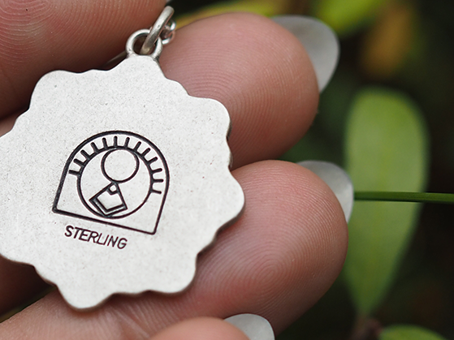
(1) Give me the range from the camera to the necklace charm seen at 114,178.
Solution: About 13.1 centimetres from the camera.
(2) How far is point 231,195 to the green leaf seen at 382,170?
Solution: ~1.9 centimetres
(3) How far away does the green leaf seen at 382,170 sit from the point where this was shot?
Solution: Roughly 13.4 centimetres from the viewpoint.
